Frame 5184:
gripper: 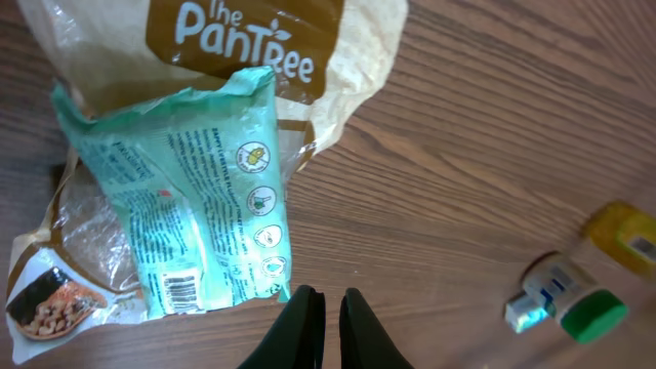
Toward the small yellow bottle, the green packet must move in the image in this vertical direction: down.
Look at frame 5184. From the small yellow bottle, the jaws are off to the left as seen in the photo.
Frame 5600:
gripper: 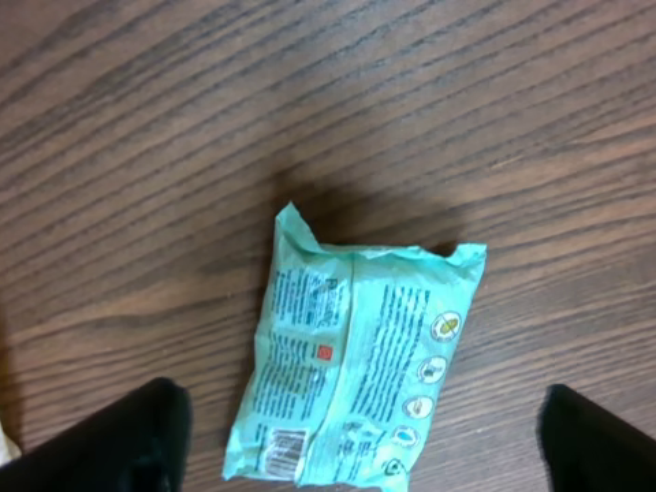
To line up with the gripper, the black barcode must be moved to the right in this image.
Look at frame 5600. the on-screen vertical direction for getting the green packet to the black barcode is down
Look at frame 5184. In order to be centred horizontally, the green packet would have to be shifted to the right.
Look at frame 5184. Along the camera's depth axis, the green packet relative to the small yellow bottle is closer.
